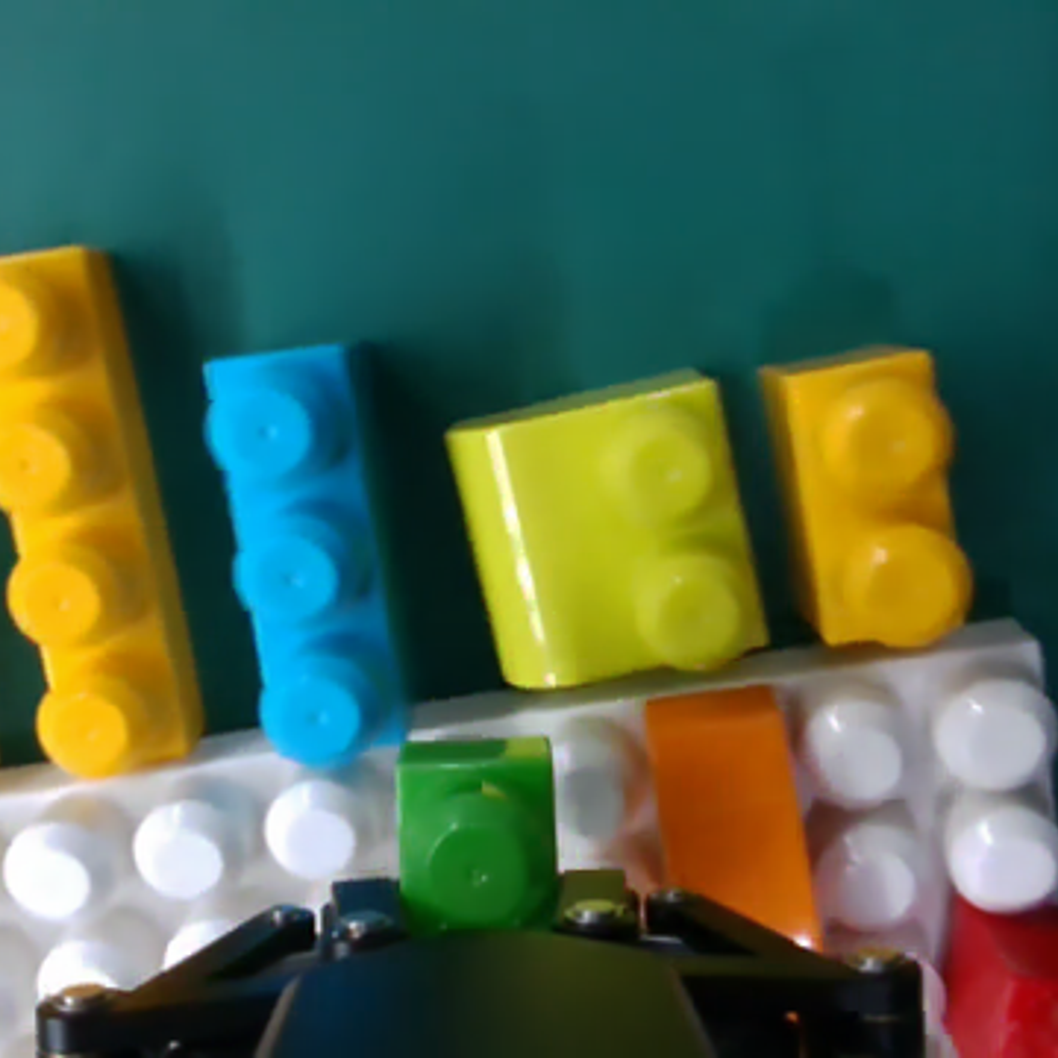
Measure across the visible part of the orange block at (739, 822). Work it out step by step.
Real span ≈ 3.3 cm
Endpoints: (659, 836), (801, 813)
Span in pixels = sqrt((801 - 659)^2 + (836 - 813)^2) = 144 px
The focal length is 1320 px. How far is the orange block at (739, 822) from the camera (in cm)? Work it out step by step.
Distance = focal length * real span / span in pixels = 1320 * 3.3 / 144 = 30.2 cm
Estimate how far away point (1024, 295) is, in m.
0.33
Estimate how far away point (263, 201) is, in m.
0.33
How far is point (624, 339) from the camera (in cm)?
33.1
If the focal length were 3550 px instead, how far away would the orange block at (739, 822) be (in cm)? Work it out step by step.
Distance = focal length * real span / span in pixels = 3550 * 3.3 / 144 = 81.4 cm
